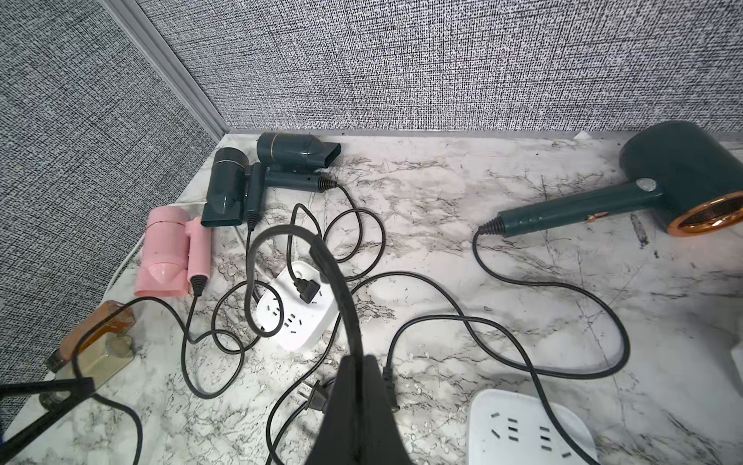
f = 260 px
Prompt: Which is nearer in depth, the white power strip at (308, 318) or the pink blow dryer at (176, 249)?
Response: the white power strip

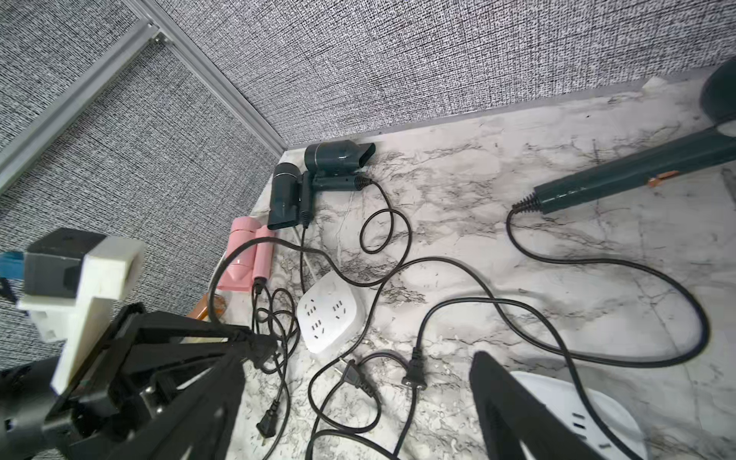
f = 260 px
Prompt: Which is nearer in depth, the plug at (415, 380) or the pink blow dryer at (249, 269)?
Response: the plug

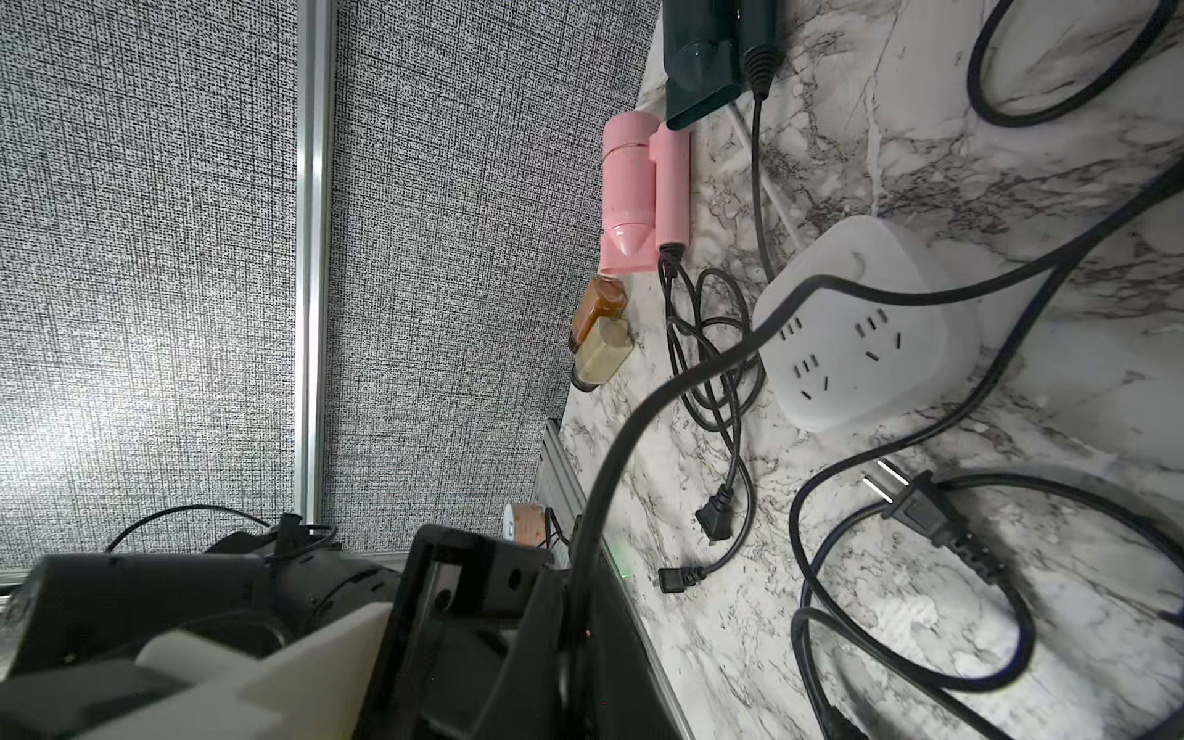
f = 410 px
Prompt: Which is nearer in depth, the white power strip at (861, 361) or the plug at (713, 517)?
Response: the white power strip

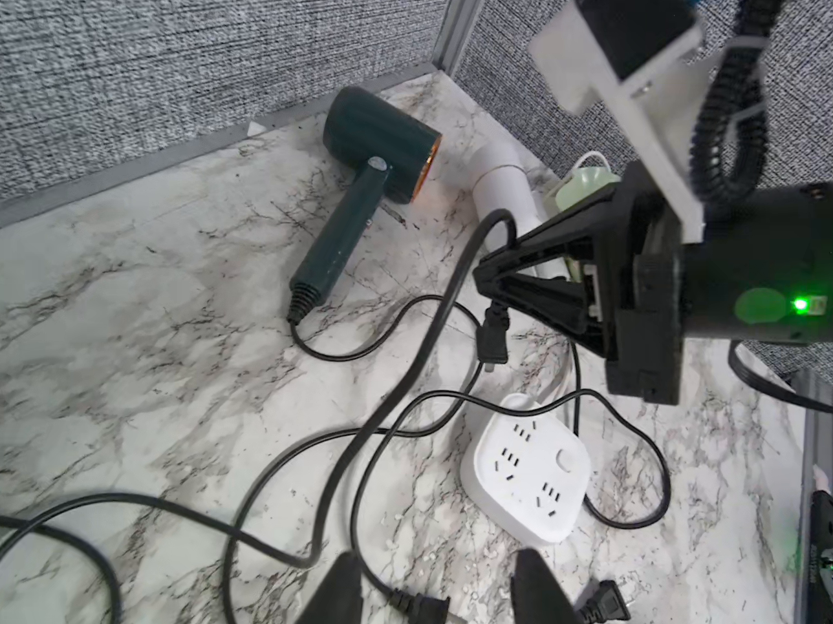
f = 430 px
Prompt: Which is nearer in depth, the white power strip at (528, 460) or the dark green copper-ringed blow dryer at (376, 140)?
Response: the white power strip

